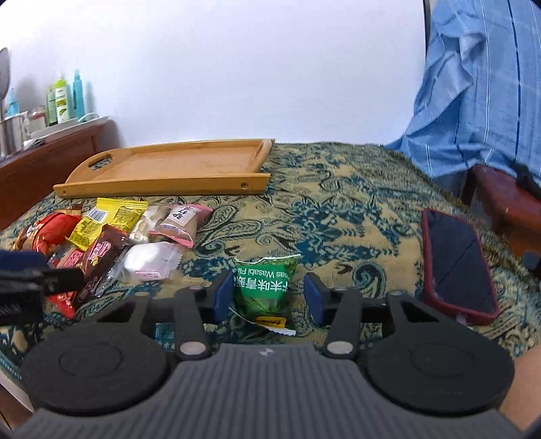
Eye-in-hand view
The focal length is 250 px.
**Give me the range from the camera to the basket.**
I can't find the basket in this picture.

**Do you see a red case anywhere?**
Yep.

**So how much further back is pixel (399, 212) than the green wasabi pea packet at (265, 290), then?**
About 12.5 cm.

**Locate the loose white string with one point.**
This image doesn't seem to have a loose white string in it.

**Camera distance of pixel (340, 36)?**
About 56.1 cm.

